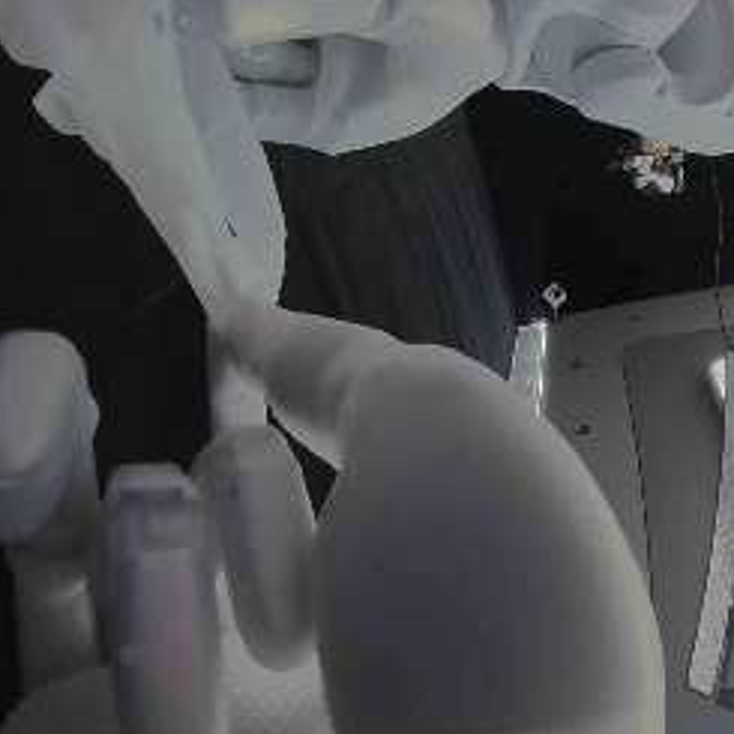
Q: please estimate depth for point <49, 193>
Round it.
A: The camera is 43 cm from point <49, 193>.
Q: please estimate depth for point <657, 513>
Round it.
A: The camera is 136 cm from point <657, 513>.
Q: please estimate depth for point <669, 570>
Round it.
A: The camera is 116 cm from point <669, 570>.
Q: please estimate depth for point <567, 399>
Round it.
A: The camera is 212 cm from point <567, 399>.
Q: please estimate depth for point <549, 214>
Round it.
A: The camera is 260 cm from point <549, 214>.
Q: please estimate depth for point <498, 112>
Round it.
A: The camera is 247 cm from point <498, 112>.
